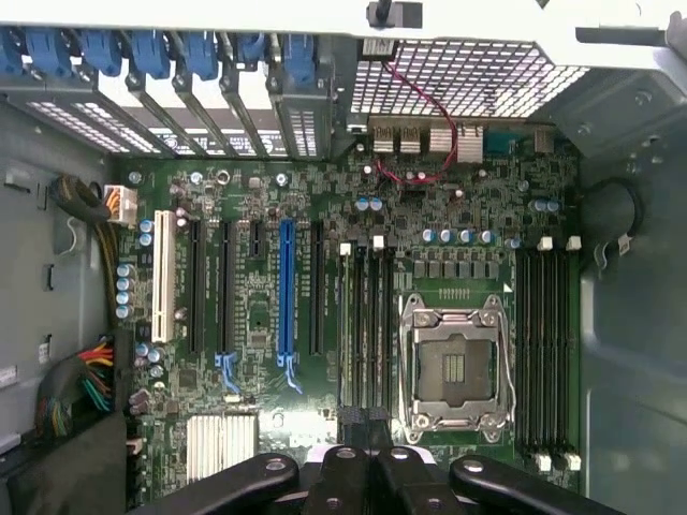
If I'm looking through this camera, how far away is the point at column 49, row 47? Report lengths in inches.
6.6in
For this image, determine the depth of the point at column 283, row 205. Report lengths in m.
0.295m
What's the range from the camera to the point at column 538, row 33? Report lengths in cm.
15.1cm
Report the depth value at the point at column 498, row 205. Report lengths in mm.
302mm
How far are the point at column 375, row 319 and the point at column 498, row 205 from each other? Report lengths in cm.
12.0cm
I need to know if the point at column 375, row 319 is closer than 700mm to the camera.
yes
